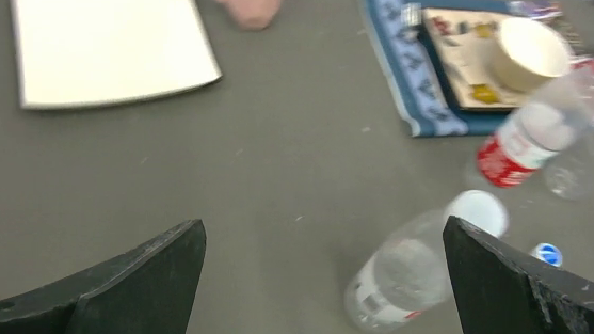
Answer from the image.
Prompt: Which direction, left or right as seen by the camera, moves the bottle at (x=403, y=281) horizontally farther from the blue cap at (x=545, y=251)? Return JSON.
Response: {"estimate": "left"}

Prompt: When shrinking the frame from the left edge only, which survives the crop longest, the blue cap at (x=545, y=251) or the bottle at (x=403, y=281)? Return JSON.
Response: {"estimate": "the blue cap"}

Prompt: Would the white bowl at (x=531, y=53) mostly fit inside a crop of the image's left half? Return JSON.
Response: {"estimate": "no"}

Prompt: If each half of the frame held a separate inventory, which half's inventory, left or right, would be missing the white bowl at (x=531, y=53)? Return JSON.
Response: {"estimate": "left"}

